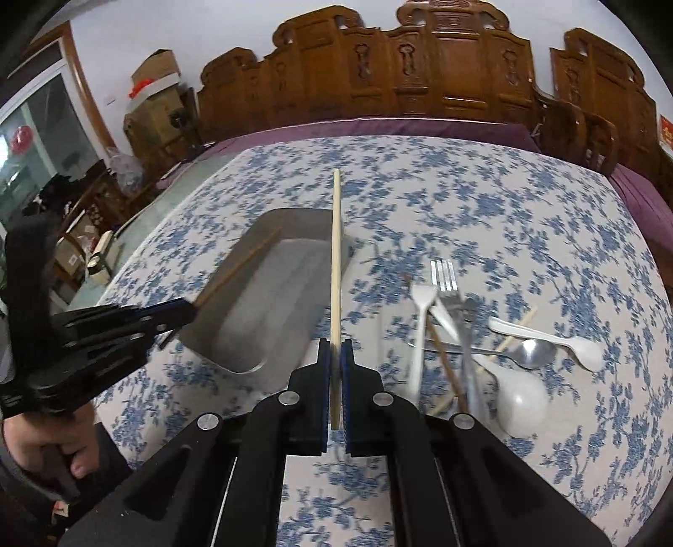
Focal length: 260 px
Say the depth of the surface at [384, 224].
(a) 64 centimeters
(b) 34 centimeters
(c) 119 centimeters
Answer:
b
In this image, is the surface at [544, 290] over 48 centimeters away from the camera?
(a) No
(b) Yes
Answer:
a
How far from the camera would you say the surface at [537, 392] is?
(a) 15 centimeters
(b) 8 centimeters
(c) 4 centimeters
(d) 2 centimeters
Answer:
a
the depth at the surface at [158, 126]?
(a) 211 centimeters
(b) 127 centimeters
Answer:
b
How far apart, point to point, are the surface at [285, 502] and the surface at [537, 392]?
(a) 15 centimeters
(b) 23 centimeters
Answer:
b
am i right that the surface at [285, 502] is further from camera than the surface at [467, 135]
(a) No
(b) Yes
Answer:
a
